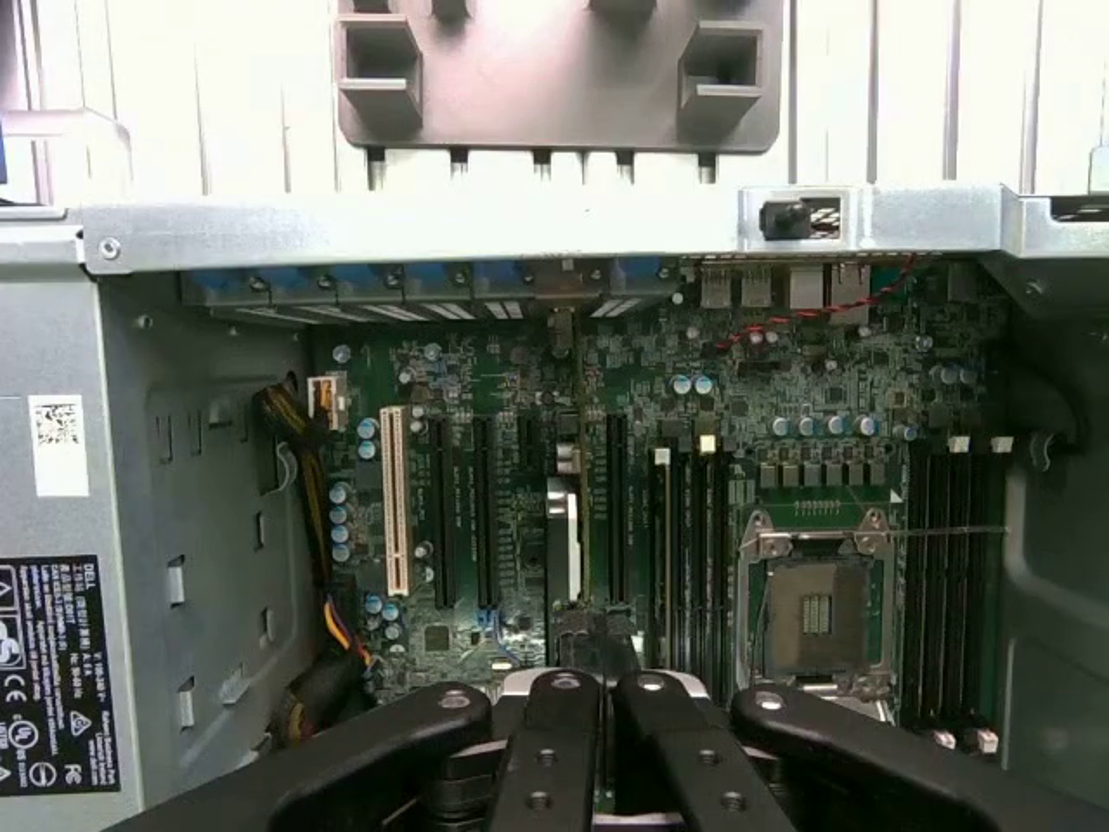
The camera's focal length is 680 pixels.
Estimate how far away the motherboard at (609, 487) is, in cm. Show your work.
True size ≈ 31.1 cm
Endpoints: (330, 484), (990, 493)
Size in pixels = sqrt((990 - 330)^2 + (493 - 484)^2) = 660 px
Distance from the camera = focal length * true size / size in pixels = 680 * 31.1 / 660 = 32.0 cm
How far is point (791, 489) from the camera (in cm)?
32.2
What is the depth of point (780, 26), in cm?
32.2
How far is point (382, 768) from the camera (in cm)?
8.8
